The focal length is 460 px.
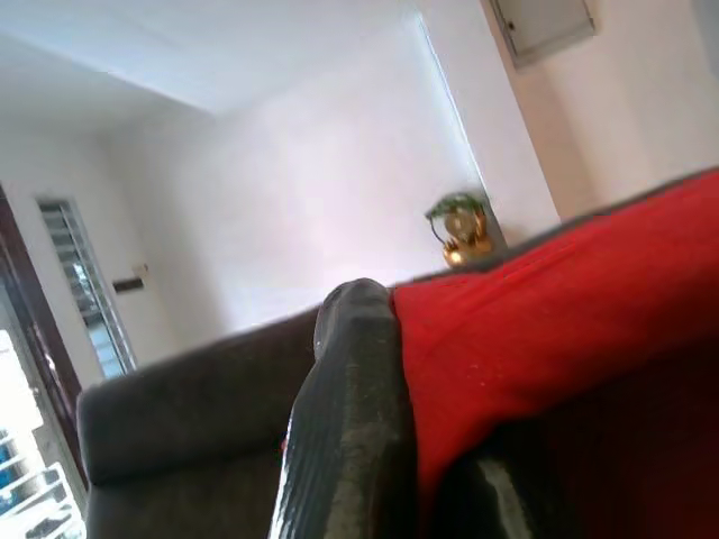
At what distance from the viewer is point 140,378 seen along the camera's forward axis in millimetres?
905

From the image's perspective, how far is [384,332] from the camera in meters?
0.063

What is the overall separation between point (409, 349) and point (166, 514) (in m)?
0.971

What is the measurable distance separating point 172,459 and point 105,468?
17.0 centimetres

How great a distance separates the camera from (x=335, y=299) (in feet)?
0.273

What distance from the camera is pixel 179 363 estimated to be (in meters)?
0.884

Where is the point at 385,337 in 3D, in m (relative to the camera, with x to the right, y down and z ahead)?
(0.003, 0.010, 0.063)

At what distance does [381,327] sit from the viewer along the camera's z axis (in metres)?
0.064

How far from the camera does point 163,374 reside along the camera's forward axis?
0.883 metres

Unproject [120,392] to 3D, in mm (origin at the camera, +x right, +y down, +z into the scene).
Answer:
(-482, 254, 912)

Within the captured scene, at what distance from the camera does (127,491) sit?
893 millimetres

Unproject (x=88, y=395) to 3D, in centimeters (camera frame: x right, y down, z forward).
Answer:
(-58.6, 28.0, 97.6)

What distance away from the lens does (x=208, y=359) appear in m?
0.856

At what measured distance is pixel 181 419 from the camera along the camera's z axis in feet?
2.738
